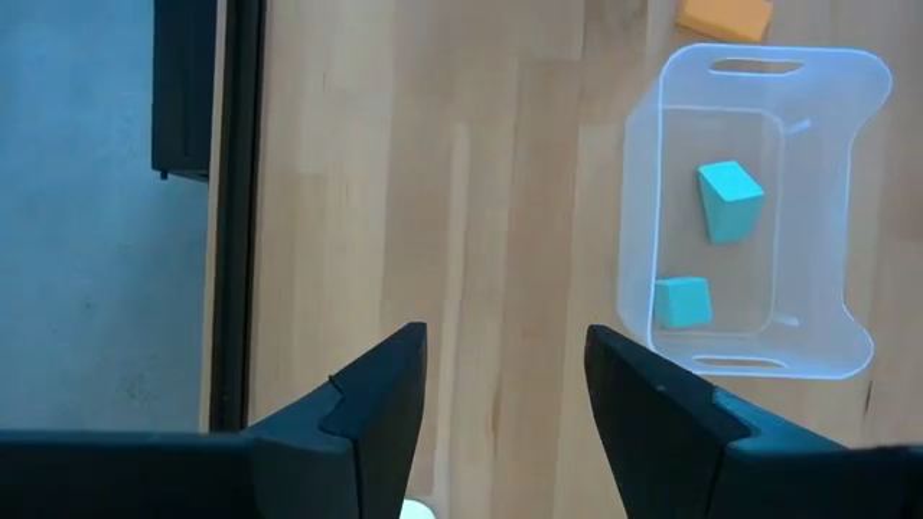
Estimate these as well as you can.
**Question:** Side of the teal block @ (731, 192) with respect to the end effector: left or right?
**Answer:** Horizontally, the teal block @ (731, 192) is offset from the gripper to the right.

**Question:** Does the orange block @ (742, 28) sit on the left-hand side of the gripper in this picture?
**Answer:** No

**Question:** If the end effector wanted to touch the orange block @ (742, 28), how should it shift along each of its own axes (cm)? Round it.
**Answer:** In the gripper frame, the offset from the fingertips to the orange block @ (742, 28) is 19 centimetres to the right, 10 centimetres up and 29 centimetres forward.

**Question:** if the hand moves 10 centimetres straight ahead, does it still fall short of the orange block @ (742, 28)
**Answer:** Yes

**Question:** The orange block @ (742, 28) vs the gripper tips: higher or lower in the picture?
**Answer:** In the picture, the orange block @ (742, 28) appears higher than the gripper tips.

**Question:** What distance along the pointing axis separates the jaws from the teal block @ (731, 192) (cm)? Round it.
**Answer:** The axial distance from the jaws to the teal block @ (731, 192) is 23 centimetres.

